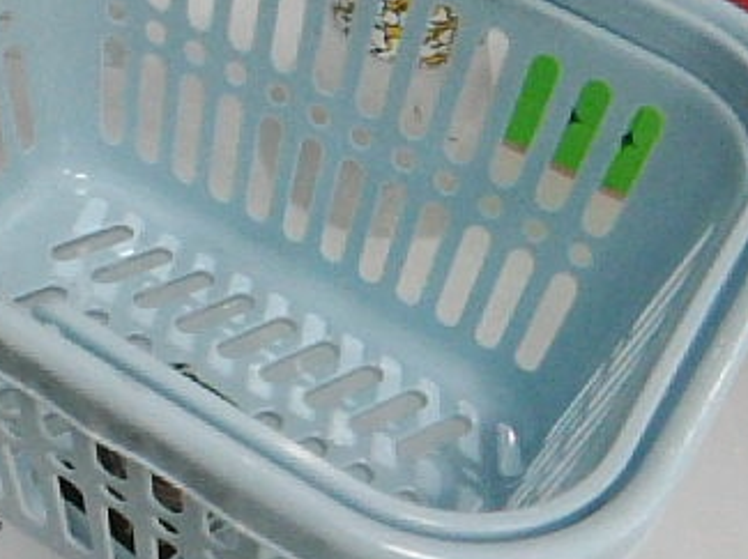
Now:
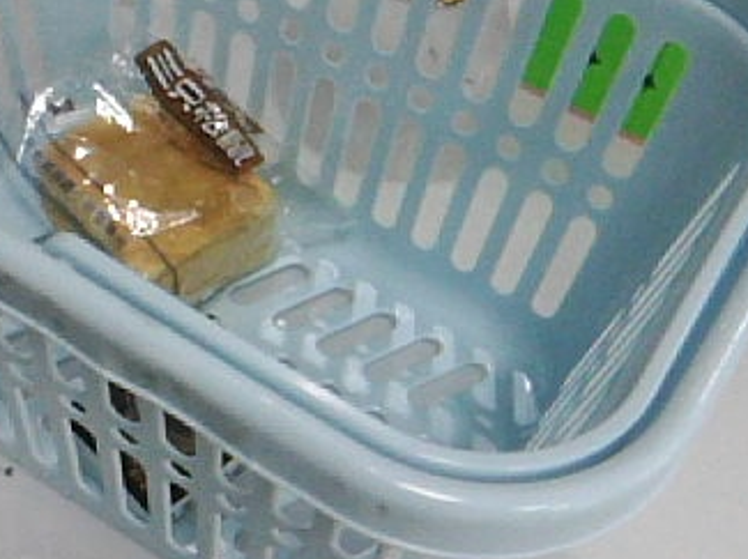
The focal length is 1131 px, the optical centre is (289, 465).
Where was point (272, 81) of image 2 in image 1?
[259, 141]
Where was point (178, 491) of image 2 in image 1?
[165, 546]
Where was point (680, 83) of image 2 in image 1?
[657, 142]
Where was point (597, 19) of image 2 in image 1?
[575, 81]
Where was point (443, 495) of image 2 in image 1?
[424, 554]
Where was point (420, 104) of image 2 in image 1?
[403, 164]
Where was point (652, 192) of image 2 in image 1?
[630, 249]
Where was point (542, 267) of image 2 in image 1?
[524, 322]
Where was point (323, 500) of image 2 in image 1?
out of view
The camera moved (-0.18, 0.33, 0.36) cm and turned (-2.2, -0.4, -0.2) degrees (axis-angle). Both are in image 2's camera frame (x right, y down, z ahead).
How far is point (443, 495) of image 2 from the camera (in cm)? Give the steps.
Same point in image 1: (424, 554)
Lens distortion: small
Without the rotation = (424, 554) rotated by (2.2, 0.4, 0.2) degrees = (431, 511)
Shift in y = 511 - 495 = 16 px
Pixels from centre = 511 - 465 = 46 px
Depth = (focal length · move down - pixels from centre · move ahead) / shift = (1131 · 0.33 - 46 · 0.36) / 16 = (373.23 - 16.56) / 16 = 356.67 / 16 = 22.3 cm
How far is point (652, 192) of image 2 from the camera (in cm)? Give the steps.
Same point in image 1: (630, 249)
Lens distortion: small
Without the rotation = (630, 249) rotated by (2.2, 0.4, 0.2) degrees = (642, 204)
Shift in y = 204 - 192 = 12 px
Pixels from centre = 204 - 465 = -261 px
Depth = (focal length · move down - pixels from centre · move ahead) / shift = (1131 · 0.33 - (-261) · 0.36) / 12 = (373.23 - (-93.96)) / 12 = 467.19 / 12 = 38.9 cm
